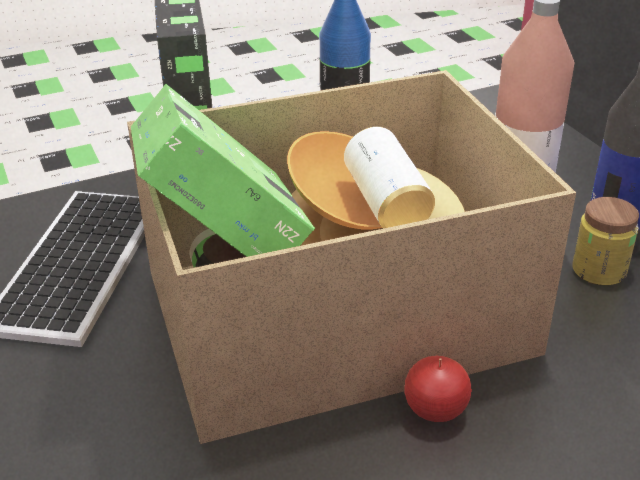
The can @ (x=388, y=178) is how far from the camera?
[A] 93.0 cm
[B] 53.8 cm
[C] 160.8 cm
A
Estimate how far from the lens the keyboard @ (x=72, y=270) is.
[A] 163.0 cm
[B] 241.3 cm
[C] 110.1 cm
C
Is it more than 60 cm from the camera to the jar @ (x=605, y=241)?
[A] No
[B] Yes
B
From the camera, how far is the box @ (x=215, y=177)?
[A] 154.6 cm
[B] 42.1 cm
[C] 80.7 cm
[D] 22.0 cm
C
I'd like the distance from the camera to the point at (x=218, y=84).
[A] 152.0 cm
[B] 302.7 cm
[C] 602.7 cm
B
